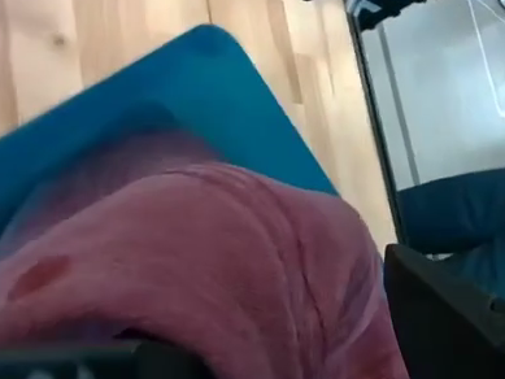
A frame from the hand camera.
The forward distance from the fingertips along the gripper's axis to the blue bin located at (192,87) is 0.13 m.
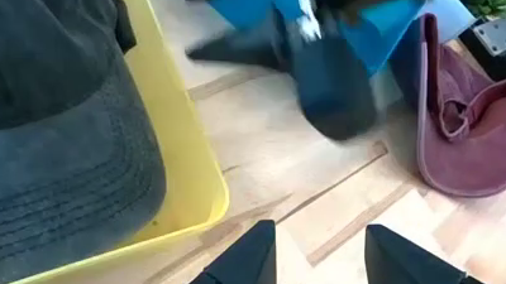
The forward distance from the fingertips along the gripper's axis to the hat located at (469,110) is 0.36 m.
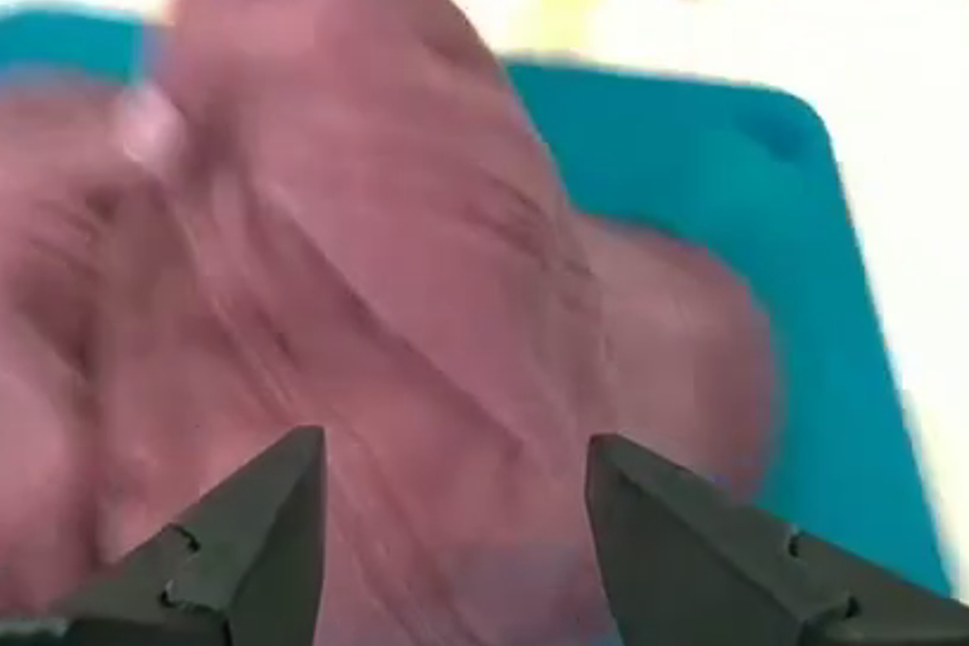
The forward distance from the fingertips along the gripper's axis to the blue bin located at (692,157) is 0.17 m.
